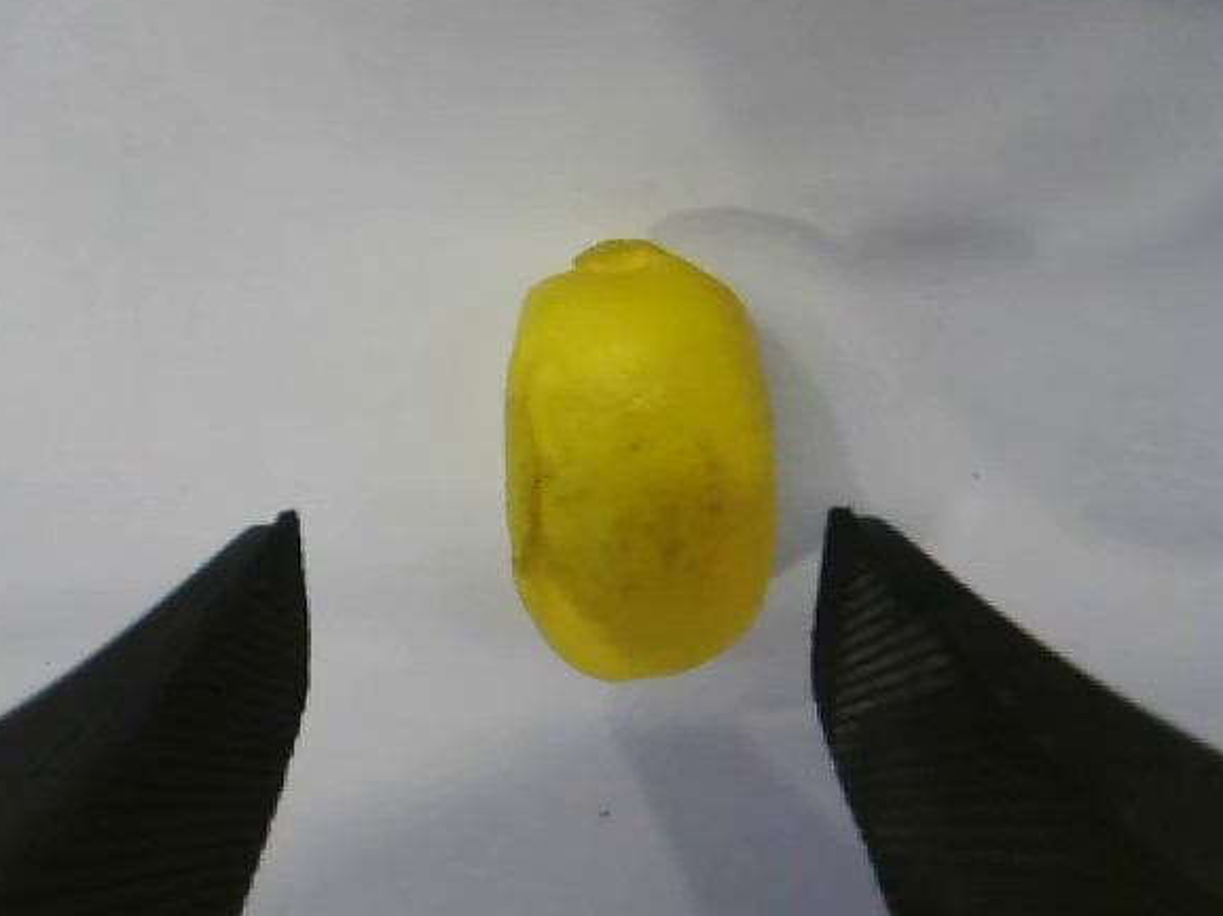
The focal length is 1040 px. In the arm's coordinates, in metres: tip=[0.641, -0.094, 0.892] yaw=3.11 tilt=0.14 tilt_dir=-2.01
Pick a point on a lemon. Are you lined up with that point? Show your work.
Lemon: pixel (642, 462)
Spot straight below the gripper: (546, 497)
Gap right in the picture ≈ 0.013 m
Gap up in the picture ≈ 0.006 m
Picture right, in the arm's axes = (cos(yaw), sin(yaw)) = (cos(3.11), sin(3.11)) = (-1.000, 0.032)
Picture up, in the arm's axes = (-sin(yaw), cos(yaw)) = (-0.032, -1.000)
Move = gap right · picture right + gap up · picture up = 0.013 · (-1.000, 0.032) + 0.006 · (-0.032, -1.000) = (-0.013, -0.006) m
Goal = tip + move = (0.641, -0.094) + (-0.013, -0.006) = (0.628, -0.100) m
Distance to move = √((-0.013)² + (-0.006)²) = 0.014 m
Lined up (within 0.02 m)? 0.014 < 0.02, so yes
